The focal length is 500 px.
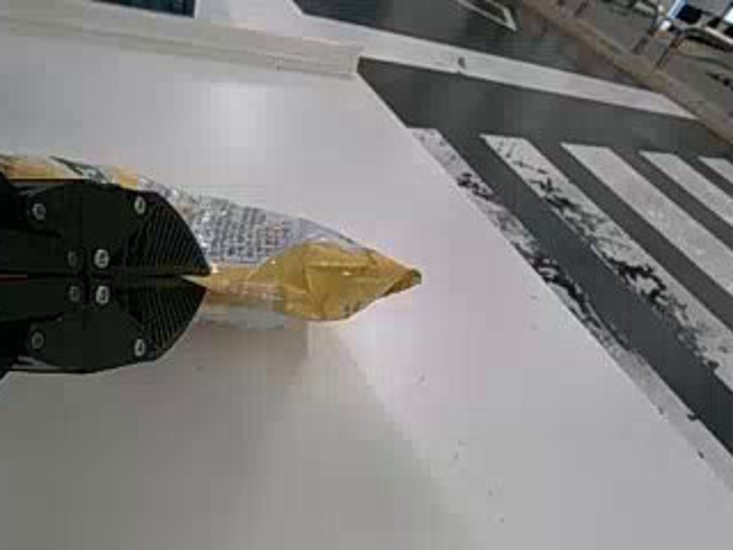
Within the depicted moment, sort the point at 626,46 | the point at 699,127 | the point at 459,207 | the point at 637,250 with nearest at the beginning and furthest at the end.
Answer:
1. the point at 459,207
2. the point at 637,250
3. the point at 699,127
4. the point at 626,46

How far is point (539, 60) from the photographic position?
15.700 feet

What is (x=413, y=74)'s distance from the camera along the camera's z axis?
126.11 inches

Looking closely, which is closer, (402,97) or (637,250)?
(637,250)

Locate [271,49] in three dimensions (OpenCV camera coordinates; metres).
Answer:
(-0.129, -0.305, 0.665)

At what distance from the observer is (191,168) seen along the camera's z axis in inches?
17.85

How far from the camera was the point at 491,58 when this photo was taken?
4180 millimetres

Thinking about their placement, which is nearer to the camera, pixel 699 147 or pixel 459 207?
pixel 459 207

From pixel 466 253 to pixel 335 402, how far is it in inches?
9.56

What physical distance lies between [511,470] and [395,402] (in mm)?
91

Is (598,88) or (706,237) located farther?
(598,88)

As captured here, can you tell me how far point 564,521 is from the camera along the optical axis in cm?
32.6

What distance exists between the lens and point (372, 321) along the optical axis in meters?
0.394

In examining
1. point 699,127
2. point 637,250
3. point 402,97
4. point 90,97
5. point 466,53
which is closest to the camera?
point 90,97

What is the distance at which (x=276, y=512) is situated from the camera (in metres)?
0.266

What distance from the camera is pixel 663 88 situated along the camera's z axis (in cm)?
577.5

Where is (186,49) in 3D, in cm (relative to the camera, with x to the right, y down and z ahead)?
(-22.3, -28.0, 60.7)

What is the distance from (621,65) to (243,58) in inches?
262.58

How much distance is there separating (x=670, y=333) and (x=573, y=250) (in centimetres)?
50.8

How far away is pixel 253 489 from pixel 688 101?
22.312 ft

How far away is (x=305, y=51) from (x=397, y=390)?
0.530 metres

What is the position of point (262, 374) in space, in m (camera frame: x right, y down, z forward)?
(-0.069, 0.065, 0.325)

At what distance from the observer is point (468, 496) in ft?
1.032
